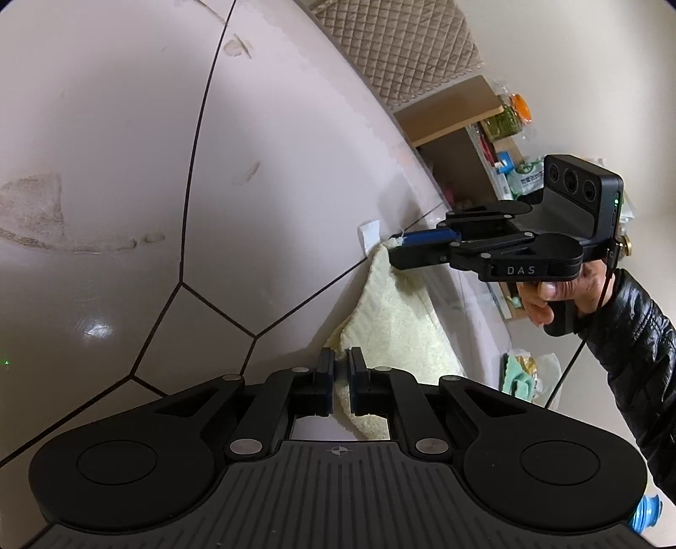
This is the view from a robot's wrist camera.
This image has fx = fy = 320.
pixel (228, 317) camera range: 13.4 cm
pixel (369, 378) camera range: 11.2 cm
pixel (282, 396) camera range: 8.6 cm
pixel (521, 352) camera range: 59.0 cm
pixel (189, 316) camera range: 11.9 cm
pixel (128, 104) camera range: 10.7 cm
